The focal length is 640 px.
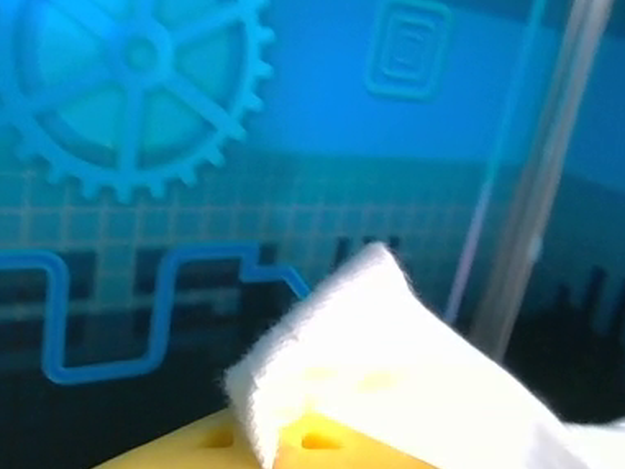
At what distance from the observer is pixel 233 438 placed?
0.081 metres

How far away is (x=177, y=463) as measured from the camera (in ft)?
0.241

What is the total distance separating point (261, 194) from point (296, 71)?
14.0cm

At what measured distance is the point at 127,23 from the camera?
1.839ft

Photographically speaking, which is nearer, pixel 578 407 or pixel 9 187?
pixel 9 187

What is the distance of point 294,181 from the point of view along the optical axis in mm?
732

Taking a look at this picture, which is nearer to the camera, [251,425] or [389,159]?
[251,425]

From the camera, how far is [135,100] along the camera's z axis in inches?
23.28

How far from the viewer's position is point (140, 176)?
2.042 feet

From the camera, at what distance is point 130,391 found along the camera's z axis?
2.317 ft

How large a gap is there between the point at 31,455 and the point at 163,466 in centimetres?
68.5

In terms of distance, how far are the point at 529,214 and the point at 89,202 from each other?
24.89 inches

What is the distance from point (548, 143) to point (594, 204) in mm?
103

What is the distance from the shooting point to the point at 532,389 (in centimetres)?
98.1

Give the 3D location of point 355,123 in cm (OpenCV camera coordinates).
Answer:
(4.9, -13.0, 75.1)

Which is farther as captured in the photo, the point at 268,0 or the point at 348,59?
the point at 348,59

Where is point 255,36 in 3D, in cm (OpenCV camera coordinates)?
(-5.8, -20.0, 63.8)
